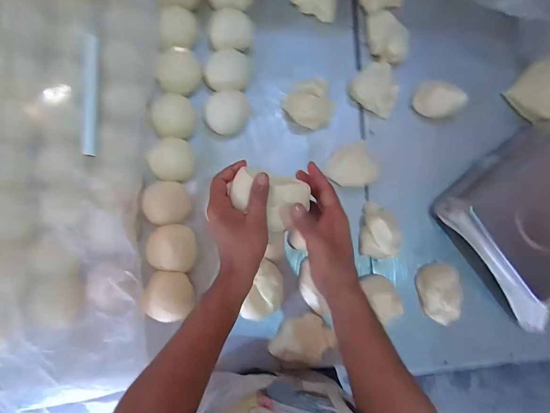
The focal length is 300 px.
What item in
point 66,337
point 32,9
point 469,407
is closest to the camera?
point 66,337

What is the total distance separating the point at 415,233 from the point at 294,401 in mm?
446

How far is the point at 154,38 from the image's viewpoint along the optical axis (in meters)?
0.608

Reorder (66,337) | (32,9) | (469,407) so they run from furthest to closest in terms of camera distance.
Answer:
(469,407)
(32,9)
(66,337)

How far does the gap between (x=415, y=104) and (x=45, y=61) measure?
29.65 inches

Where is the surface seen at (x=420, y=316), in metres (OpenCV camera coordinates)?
(0.302, 0.229, 0.615)

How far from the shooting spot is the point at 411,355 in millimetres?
624

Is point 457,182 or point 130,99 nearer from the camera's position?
point 130,99

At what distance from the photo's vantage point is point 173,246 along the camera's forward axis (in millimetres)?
544

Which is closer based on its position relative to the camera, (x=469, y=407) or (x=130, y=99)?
(x=130, y=99)

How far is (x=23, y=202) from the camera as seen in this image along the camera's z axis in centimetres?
52.3

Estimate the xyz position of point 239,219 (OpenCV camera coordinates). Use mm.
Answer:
(-41, 15, 344)

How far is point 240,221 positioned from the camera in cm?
34.4

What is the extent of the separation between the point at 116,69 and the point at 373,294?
2.161 ft

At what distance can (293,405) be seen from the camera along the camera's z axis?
1.129ft

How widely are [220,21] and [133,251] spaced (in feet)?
1.559

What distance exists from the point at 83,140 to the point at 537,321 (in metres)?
0.941

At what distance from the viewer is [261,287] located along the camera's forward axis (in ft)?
1.844

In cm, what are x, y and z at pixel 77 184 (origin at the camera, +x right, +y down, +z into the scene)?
(-35.6, -4.0, 53.7)

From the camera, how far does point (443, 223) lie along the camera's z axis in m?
0.633

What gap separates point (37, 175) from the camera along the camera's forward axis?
534mm

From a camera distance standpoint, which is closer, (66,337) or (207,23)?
(66,337)

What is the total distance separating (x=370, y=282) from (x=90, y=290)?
51.8 centimetres
